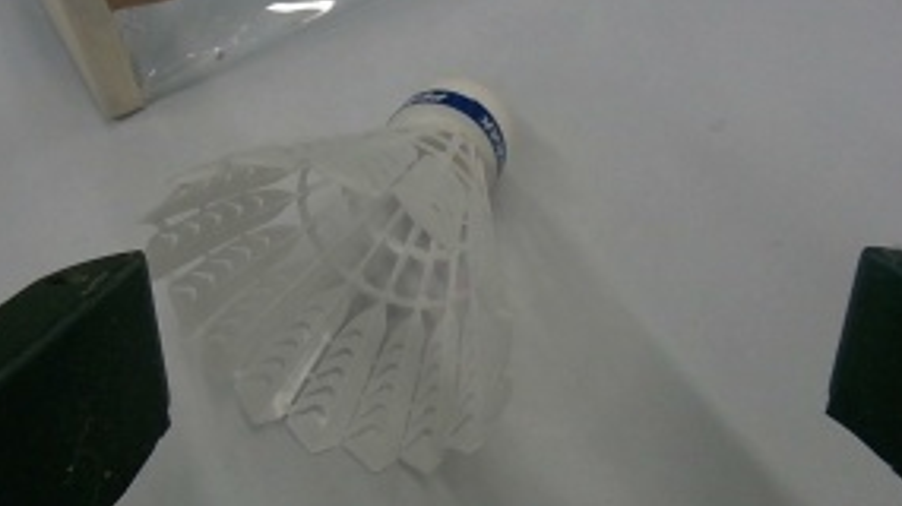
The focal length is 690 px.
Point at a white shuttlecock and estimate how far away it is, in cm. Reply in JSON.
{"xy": [321, 248], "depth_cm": 15.4}
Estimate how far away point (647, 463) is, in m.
0.122
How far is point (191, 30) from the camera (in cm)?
20.2
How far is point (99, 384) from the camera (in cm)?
7.5
